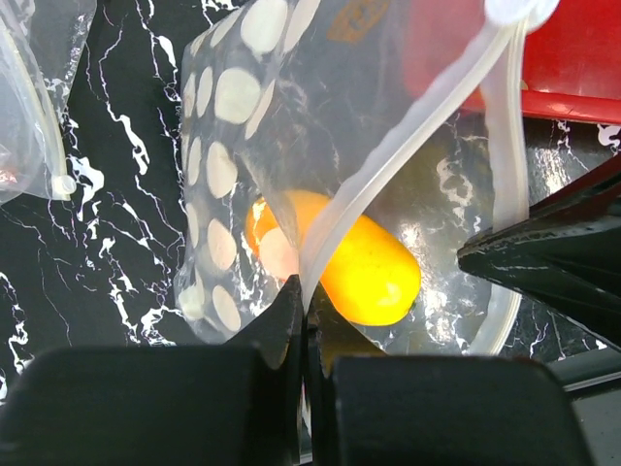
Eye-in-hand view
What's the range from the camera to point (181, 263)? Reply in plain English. The estimated depth of point (181, 263) from the camera is 0.34 meters.
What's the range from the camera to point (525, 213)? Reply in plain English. The estimated depth of point (525, 213) from the camera is 0.14 meters.
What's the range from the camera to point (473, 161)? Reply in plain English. The estimated depth of point (473, 161) from the camera is 0.31 meters.
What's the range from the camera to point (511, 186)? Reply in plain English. The estimated depth of point (511, 186) from the camera is 0.14 meters.
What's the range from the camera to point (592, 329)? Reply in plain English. The estimated depth of point (592, 329) from the camera is 0.14 meters.
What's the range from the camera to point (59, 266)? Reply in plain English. The estimated depth of point (59, 266) from the camera is 0.35 meters.
